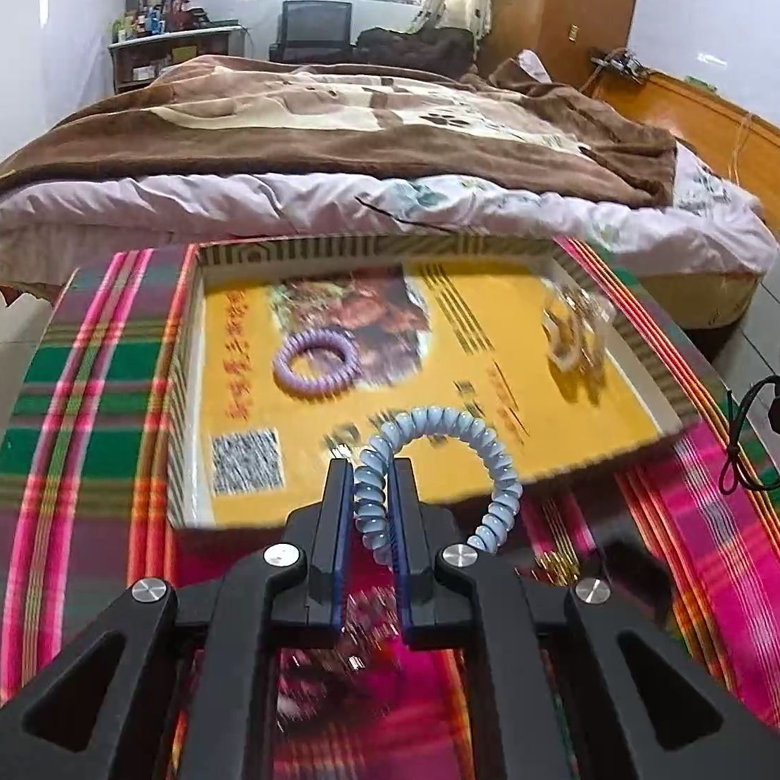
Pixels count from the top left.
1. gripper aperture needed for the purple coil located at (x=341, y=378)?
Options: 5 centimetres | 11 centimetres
5 centimetres
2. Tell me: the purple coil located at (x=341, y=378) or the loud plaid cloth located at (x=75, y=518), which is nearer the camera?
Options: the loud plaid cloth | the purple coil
the loud plaid cloth
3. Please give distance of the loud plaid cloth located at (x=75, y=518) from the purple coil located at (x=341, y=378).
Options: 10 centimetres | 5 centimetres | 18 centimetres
18 centimetres
